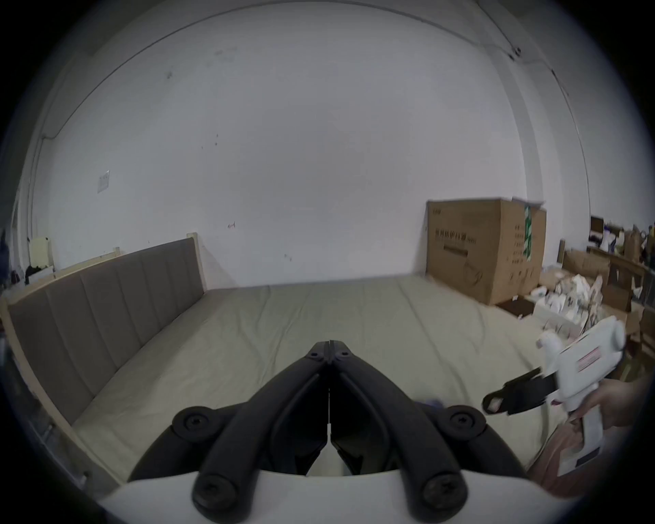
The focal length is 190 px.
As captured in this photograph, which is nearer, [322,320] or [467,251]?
[322,320]

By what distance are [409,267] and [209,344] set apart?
1.22 m

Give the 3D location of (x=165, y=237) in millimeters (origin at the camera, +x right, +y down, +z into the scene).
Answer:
(-1115, -175, 1026)

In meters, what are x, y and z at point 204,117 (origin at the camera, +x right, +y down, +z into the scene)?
(-0.823, -0.967, 0.877)

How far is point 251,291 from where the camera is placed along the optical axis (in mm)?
1074

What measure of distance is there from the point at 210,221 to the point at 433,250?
1.44m

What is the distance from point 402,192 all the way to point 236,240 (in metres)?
1.08

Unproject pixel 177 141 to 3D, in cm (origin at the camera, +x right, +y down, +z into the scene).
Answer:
(-102.6, -82.8, 88.6)

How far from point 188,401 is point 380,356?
540 millimetres

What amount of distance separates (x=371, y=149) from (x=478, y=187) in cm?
94.9

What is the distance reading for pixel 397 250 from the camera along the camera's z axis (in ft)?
3.99

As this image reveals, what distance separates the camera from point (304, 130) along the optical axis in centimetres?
99.0

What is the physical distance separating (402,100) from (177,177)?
63.75 inches

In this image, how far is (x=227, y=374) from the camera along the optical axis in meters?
0.44

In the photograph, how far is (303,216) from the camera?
1109 millimetres

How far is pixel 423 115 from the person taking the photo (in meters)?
1.01

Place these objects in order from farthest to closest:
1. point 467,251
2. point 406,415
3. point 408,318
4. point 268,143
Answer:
point 268,143
point 467,251
point 408,318
point 406,415

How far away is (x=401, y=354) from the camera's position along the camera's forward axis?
1.636 feet

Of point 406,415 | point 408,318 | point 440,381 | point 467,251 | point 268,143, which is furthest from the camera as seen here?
point 268,143

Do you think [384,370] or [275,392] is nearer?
[275,392]

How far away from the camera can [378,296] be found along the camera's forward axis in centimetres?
92.1

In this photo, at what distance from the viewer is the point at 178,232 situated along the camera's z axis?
1.03 m

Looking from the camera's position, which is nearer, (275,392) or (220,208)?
(275,392)
